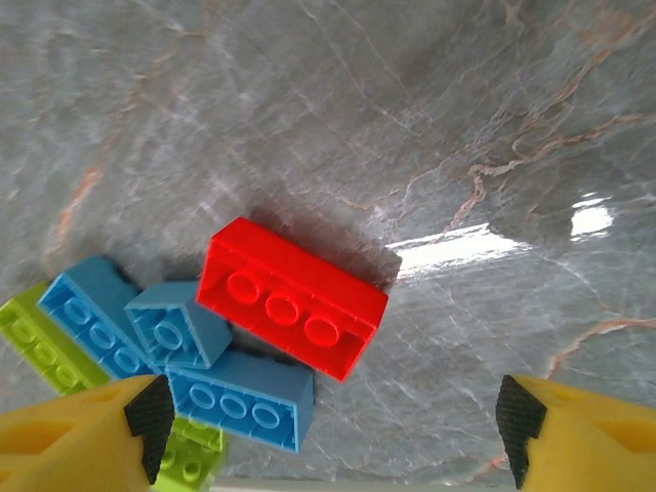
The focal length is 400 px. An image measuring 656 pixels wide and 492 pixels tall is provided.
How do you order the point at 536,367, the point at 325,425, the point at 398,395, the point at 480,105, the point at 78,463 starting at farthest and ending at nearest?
1. the point at 325,425
2. the point at 398,395
3. the point at 536,367
4. the point at 480,105
5. the point at 78,463

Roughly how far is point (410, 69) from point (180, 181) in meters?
0.098

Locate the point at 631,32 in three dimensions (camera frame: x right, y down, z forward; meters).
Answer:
(0.073, -0.051, 0.096)

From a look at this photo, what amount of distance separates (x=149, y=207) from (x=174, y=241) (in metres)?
0.018

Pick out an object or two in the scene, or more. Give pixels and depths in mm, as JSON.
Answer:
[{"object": "red brick", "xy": [292, 297], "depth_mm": 140}]

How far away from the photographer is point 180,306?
0.516 feet

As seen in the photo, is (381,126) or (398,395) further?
(398,395)

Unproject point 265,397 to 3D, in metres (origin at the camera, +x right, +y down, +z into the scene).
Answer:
(-0.027, 0.063, 0.164)

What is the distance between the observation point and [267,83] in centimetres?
13.1

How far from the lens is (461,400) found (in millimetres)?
163

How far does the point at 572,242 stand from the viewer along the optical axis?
122 mm

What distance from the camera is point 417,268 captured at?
0.143m

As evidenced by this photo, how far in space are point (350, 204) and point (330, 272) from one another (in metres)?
0.025

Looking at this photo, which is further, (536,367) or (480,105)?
(536,367)

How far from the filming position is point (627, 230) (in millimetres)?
115

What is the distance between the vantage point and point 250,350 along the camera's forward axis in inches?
7.35

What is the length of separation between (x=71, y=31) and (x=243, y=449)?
0.718 ft

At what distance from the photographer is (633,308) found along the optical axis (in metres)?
0.125
